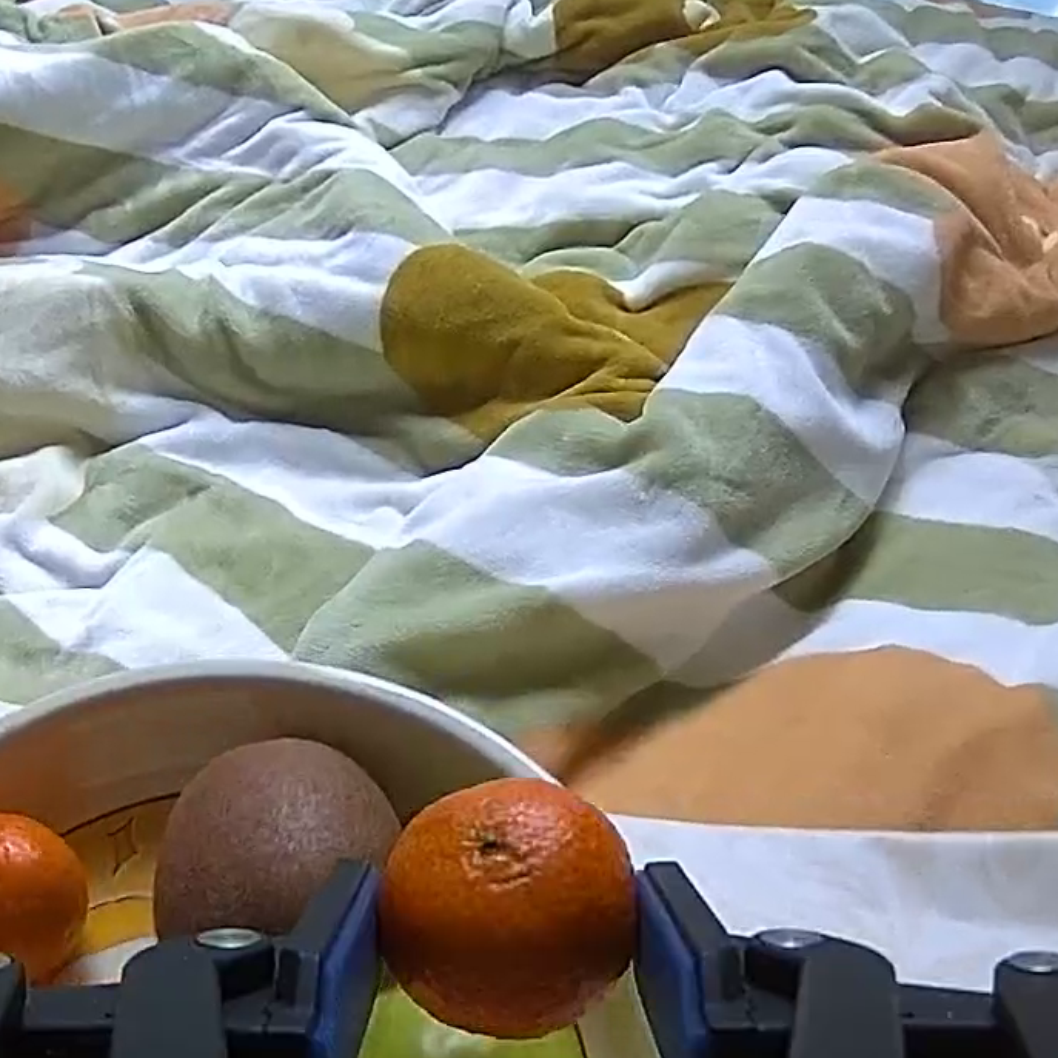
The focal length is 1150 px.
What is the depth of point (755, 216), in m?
0.667
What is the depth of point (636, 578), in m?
0.448
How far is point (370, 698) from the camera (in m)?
0.238
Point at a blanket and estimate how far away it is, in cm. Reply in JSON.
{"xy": [484, 318], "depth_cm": 58.2}
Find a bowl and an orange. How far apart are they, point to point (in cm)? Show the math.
Bowl: at (237, 696), depth ≈ 24.5 cm
Orange: at (508, 909), depth ≈ 11.7 cm
Gap in the image plane ≈ 5.9 cm
Depth gap = 24.5 - 11.7 = 12.8 cm
Distance = √(gap in the image plane² + depth gap²) = √(5.9² + 12.8²) = 14.1 cm
